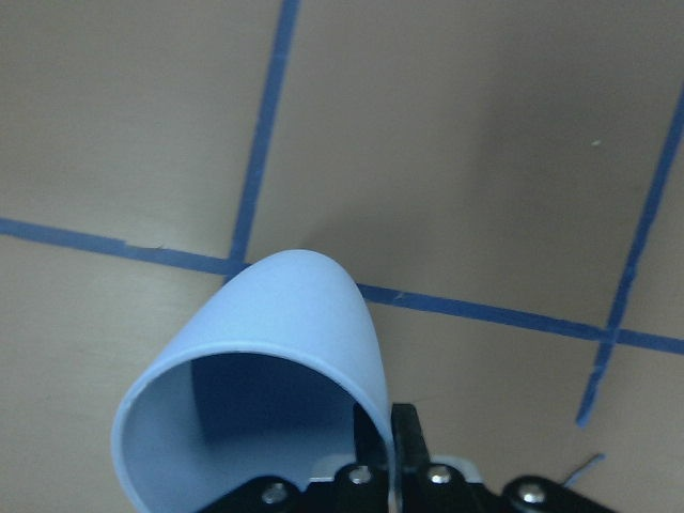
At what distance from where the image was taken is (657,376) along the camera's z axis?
337mm

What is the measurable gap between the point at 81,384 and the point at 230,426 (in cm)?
15.8

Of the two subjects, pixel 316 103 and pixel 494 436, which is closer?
pixel 316 103

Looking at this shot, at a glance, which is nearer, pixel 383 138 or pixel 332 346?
pixel 332 346

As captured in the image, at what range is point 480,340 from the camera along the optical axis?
1.057 ft

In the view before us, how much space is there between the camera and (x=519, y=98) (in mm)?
294

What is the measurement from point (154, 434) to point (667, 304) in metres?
0.317

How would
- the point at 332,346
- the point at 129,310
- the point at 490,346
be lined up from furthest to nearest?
1. the point at 490,346
2. the point at 129,310
3. the point at 332,346

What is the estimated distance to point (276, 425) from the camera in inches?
8.32

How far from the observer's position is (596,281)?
0.320 m

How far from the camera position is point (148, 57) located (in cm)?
27.4

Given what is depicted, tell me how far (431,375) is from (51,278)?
0.785ft

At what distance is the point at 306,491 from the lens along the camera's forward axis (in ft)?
0.370

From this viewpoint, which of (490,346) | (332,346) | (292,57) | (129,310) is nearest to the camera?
(332,346)

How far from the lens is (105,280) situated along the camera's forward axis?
0.297 metres

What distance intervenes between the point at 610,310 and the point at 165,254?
0.927 feet

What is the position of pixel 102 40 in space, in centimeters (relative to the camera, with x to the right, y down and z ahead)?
(-13.5, -11.7, 27.1)

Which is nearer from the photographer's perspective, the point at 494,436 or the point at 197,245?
the point at 197,245

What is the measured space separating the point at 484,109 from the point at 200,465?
0.781ft

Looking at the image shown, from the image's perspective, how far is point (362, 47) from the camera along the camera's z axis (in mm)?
282

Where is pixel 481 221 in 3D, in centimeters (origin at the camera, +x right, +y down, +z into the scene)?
(8.0, -2.1, 30.7)

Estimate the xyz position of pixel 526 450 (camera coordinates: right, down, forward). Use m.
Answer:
(0.119, 0.132, 0.340)

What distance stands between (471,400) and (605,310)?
0.343ft
